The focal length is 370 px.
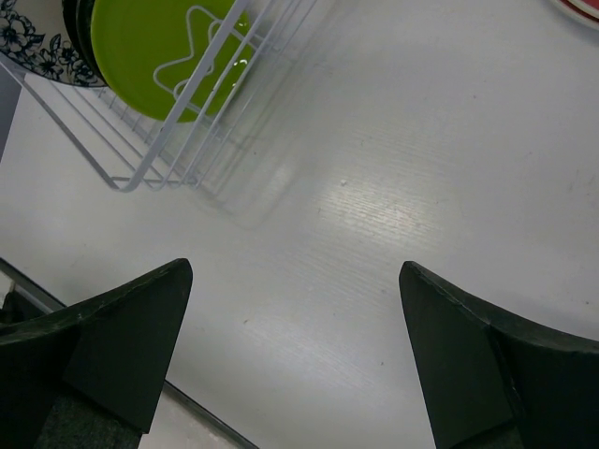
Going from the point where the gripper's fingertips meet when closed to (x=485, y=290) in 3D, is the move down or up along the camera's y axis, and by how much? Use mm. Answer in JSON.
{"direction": "down", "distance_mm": 35}

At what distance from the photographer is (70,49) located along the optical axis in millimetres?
396

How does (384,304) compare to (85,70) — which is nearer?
(384,304)

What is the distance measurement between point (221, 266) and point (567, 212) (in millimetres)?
322

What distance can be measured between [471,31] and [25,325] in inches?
14.17

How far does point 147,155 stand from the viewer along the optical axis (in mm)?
309

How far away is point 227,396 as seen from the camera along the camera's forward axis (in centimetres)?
38.4

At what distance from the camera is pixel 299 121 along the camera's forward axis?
37.7 centimetres

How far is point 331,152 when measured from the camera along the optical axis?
1.176 feet

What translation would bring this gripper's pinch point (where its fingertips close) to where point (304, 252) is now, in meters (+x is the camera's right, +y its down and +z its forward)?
(0.003, 0.011, 0.212)

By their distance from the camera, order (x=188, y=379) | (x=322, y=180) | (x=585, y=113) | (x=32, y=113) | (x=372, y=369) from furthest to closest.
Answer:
(x=32, y=113) > (x=188, y=379) > (x=322, y=180) > (x=372, y=369) > (x=585, y=113)

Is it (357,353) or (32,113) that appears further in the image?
(32,113)

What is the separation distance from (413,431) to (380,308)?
0.340 ft

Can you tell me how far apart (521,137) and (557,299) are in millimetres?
127

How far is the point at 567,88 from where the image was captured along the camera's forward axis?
0.912ft

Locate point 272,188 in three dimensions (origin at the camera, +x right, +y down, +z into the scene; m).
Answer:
(-0.037, -0.035, 0.384)

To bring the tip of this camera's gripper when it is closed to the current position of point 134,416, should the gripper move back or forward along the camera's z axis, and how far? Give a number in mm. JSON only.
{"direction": "back", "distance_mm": 47}

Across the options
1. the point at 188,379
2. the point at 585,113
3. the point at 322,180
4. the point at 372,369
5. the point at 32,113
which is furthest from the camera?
the point at 32,113

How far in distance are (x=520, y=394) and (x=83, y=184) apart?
585 millimetres

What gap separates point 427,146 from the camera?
320mm

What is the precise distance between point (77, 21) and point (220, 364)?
0.355 meters

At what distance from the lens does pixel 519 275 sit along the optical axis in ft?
0.921

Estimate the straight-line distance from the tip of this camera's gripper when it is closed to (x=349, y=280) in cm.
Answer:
19.8

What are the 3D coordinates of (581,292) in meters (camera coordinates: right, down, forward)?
(0.198, 0.051, 0.263)

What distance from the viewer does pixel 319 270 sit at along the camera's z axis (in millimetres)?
353

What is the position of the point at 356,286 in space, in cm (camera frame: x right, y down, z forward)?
(4.4, 5.9, 33.6)

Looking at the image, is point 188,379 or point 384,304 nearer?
point 384,304
